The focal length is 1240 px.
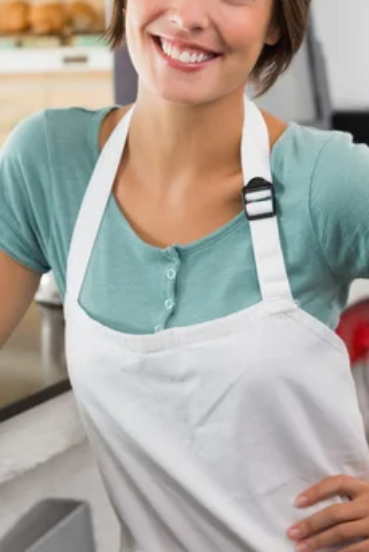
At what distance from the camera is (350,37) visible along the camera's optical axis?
3.21 m

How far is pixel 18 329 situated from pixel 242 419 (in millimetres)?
671

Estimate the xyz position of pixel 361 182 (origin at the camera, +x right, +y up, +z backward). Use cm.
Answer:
(18, 10, -128)

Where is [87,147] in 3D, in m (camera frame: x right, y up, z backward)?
(-0.11, 0.15, -1.42)

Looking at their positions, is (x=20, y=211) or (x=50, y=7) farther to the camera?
(x=50, y=7)

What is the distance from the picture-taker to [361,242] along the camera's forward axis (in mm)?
1290

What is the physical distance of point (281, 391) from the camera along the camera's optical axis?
4.30 feet

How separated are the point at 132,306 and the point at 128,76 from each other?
2.52 feet

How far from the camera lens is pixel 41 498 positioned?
184 centimetres

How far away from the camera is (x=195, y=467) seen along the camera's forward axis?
1333 mm

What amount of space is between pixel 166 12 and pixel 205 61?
0.21 ft

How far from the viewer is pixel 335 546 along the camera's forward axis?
53.1 inches

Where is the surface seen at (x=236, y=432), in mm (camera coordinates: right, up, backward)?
(55, -166, -1321)

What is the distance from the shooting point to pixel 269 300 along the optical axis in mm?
1298

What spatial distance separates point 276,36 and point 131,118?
19 cm

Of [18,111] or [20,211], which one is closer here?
[20,211]

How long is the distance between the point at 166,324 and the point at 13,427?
31 centimetres

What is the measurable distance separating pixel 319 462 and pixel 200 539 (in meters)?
0.16

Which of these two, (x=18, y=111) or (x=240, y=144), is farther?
(x=18, y=111)

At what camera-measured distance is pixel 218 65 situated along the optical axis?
1273mm

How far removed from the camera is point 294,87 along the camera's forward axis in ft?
9.44
